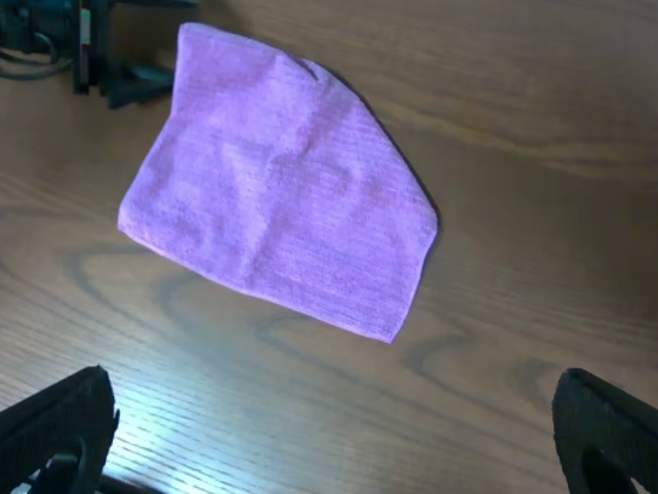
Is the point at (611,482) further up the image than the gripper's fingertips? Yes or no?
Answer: No.
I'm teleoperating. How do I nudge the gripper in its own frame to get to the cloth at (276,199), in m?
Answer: Left: 0.050 m, down: 0.079 m and forward: 0.338 m.
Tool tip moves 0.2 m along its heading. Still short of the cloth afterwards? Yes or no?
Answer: Yes.
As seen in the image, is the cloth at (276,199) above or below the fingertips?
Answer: Above.
